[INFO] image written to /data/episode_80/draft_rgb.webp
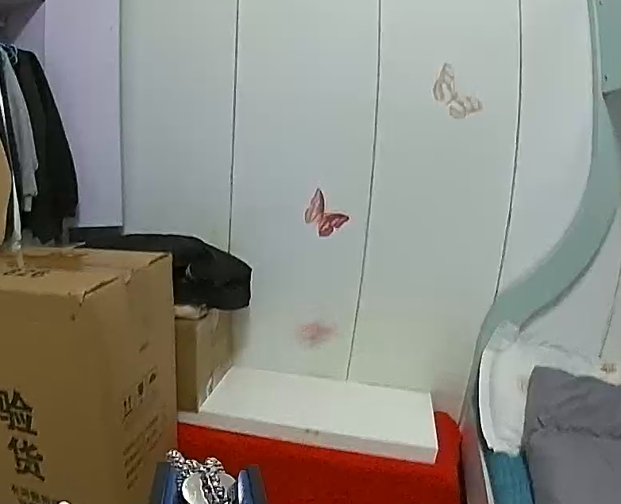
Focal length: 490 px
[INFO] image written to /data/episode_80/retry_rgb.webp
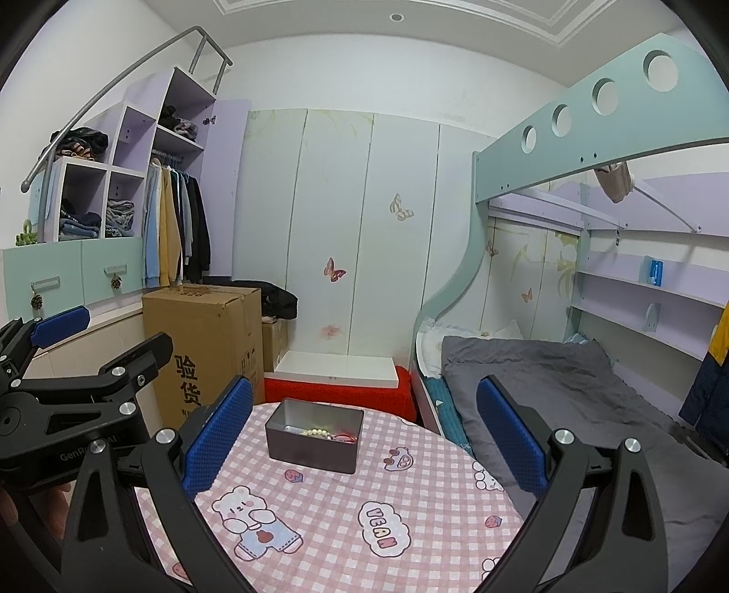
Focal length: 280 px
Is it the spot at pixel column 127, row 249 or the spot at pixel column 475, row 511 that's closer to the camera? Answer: the spot at pixel column 475, row 511
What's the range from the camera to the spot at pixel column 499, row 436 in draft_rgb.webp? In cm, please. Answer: 109.0 centimetres
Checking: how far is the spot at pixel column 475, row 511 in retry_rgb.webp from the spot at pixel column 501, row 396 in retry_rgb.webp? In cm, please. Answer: 34.5 centimetres
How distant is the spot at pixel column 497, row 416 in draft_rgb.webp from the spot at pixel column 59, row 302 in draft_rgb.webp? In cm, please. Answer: 103.4 centimetres
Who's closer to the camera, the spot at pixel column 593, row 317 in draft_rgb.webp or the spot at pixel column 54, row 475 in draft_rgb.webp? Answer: the spot at pixel column 54, row 475 in draft_rgb.webp
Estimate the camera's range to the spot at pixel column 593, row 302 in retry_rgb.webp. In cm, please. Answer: 137.5 centimetres
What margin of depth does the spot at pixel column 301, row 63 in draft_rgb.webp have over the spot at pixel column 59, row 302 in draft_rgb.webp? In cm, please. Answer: 56.5 centimetres
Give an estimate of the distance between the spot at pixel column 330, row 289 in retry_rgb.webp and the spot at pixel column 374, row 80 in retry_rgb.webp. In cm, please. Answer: 131.6 centimetres
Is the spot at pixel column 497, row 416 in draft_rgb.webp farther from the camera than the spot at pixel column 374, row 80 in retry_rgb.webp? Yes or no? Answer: no
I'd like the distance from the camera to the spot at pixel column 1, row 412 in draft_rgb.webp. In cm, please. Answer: 82.3 centimetres
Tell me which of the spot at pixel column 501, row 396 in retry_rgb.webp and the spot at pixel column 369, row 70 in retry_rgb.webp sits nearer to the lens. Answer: the spot at pixel column 501, row 396 in retry_rgb.webp
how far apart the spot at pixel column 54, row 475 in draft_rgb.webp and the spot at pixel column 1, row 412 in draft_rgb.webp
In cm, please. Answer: 17.7 centimetres
